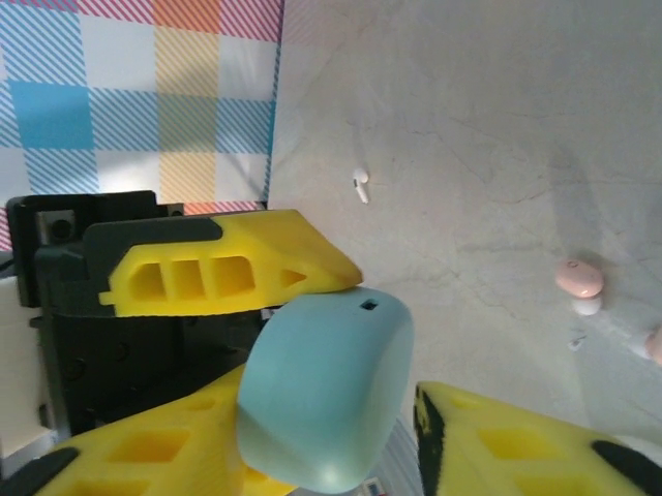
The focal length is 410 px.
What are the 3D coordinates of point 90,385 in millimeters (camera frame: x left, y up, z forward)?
(74, -43, 127)

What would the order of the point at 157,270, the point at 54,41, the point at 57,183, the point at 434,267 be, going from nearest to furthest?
the point at 157,270 → the point at 434,267 → the point at 54,41 → the point at 57,183

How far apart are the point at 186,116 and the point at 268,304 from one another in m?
0.59

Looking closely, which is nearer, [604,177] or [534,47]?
[604,177]

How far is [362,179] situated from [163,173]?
1.306 ft

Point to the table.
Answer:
(465, 103)

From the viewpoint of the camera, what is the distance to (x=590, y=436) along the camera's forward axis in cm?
6.5

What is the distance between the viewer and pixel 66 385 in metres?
0.12

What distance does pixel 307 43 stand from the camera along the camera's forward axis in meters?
0.48

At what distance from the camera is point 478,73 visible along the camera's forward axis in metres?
0.25

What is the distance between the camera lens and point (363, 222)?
393 millimetres

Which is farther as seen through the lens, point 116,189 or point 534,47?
point 116,189

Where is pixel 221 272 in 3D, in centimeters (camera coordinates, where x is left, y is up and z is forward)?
(2.7, -0.6, 10.4)

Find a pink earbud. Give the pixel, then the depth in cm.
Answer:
[578,277], 19.0 cm

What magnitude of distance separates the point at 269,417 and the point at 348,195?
1.147ft

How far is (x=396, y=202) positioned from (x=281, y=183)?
0.29 meters

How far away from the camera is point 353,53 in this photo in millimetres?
387

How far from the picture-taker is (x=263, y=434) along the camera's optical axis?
0.08 m

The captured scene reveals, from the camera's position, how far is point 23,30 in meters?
0.49
